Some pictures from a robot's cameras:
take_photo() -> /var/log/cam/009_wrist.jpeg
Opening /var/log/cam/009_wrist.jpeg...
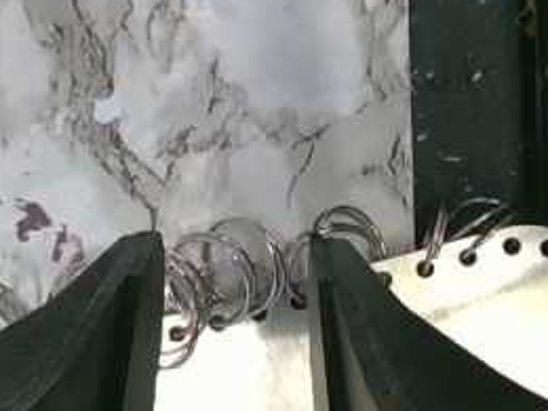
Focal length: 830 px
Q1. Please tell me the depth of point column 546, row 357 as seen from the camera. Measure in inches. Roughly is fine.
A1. 8 inches

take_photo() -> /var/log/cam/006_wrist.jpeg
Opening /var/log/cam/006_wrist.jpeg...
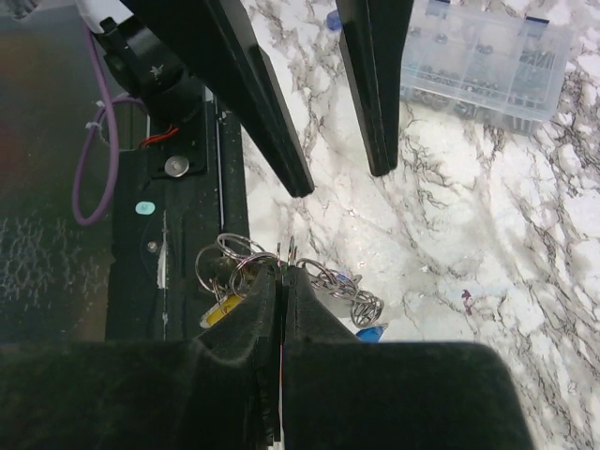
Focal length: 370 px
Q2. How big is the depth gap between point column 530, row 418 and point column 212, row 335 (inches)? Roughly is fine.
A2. 9 inches

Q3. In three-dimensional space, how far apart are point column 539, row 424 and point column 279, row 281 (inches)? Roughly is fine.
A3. 13 inches

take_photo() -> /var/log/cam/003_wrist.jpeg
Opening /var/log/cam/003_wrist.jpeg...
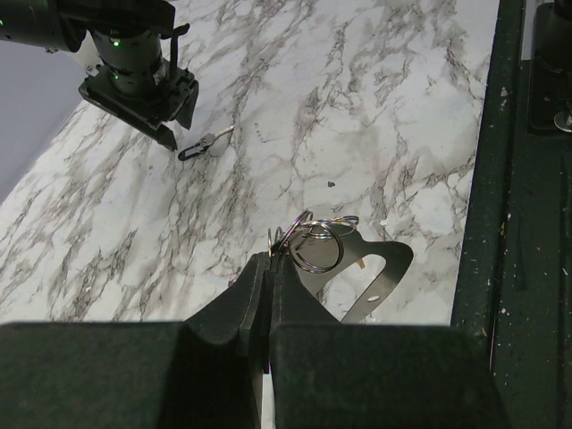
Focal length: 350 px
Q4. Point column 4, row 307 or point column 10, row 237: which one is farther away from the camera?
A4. point column 10, row 237

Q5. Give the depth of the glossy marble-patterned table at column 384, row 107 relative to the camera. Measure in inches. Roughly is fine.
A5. 17 inches

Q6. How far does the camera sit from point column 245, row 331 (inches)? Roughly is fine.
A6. 3 inches

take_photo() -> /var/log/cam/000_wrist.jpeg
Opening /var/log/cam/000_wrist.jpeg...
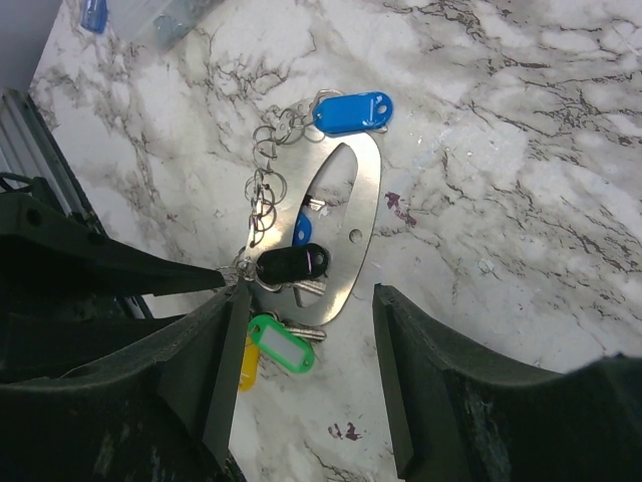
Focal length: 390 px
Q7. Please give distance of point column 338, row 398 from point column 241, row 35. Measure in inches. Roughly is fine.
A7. 11 inches

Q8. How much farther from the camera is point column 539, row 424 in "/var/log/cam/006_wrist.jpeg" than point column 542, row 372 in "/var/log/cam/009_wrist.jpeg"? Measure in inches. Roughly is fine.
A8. 5 inches

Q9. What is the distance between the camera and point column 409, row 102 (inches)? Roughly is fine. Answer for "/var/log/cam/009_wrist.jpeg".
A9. 8 inches

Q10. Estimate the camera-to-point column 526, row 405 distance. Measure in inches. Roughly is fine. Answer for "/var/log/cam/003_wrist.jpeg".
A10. 10 inches

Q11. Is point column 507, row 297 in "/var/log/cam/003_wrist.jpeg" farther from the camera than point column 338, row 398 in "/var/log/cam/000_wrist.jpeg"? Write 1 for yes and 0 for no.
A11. 1

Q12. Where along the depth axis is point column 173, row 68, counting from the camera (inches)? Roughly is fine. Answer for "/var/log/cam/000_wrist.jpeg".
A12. 14 inches

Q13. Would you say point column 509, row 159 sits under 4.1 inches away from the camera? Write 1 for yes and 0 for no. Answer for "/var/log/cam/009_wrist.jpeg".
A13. 0

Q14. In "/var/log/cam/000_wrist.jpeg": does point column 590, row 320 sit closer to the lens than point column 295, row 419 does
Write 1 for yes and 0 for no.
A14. 1

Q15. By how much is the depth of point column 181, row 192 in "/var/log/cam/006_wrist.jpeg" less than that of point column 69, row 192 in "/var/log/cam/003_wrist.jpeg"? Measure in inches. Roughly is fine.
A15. 4 inches

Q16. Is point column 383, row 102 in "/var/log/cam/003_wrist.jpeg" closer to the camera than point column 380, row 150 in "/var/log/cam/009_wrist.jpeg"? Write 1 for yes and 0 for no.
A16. 0

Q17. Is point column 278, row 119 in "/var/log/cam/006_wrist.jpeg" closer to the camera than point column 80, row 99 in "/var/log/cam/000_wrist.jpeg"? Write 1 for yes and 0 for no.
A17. 1

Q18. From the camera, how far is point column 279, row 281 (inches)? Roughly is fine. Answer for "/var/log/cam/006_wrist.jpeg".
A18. 5 inches

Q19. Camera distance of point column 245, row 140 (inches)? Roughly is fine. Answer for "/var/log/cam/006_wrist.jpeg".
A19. 18 inches

